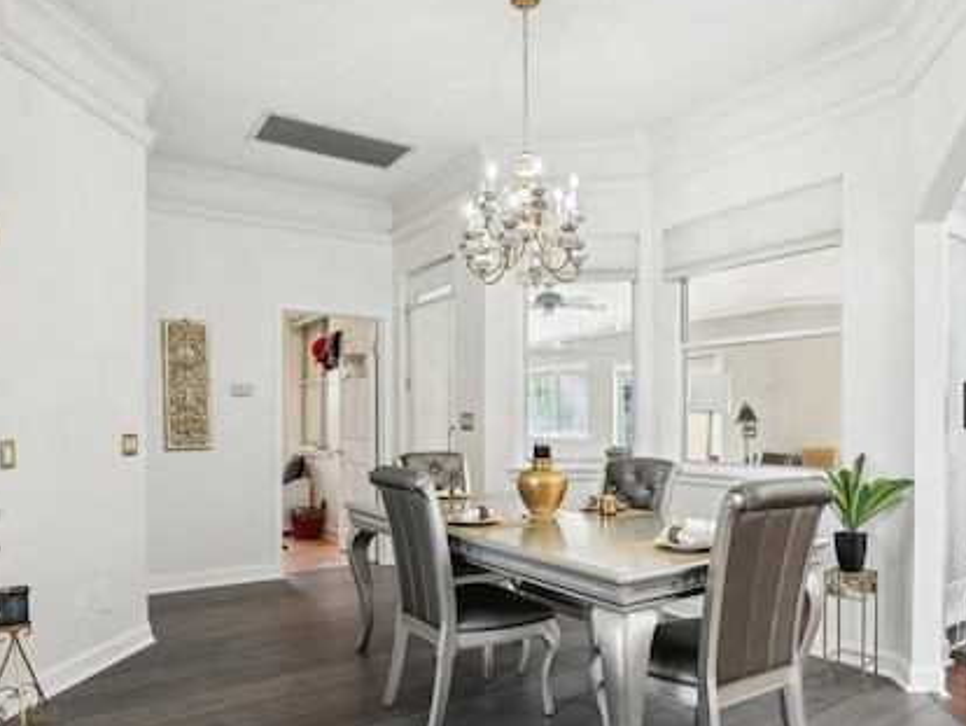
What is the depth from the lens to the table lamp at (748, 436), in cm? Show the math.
Edges: (742, 403), (752, 460)
Real span across the line of sight ≈ 34.3 cm
Apparent span = √((752 - 742)² + (460 - 403)²) = 58 px
Focal length ≈ 740 px
Depth = focal length × real span / apparent span = 740 × 34.3 / 58 = 437.6 cm
